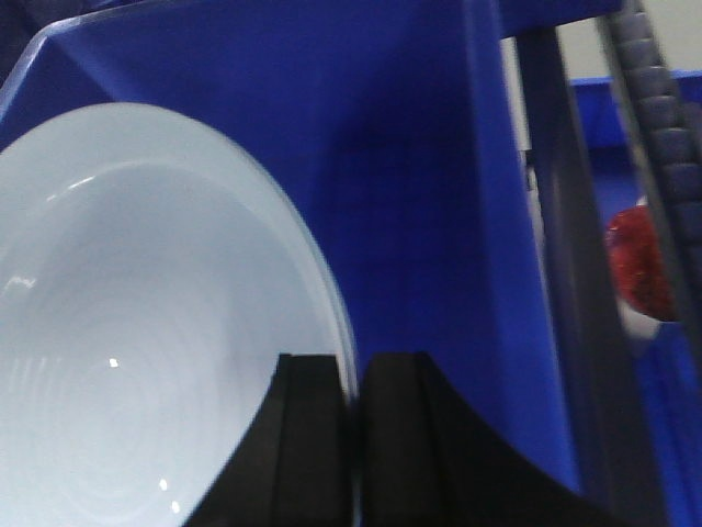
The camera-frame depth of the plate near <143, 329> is one hundred seventy-one millimetres.
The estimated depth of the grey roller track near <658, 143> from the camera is four hundred forty-six millimetres.
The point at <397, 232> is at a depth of four hundred forty-four millimetres.
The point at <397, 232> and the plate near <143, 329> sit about two hundred ninety-four millimetres from each other.
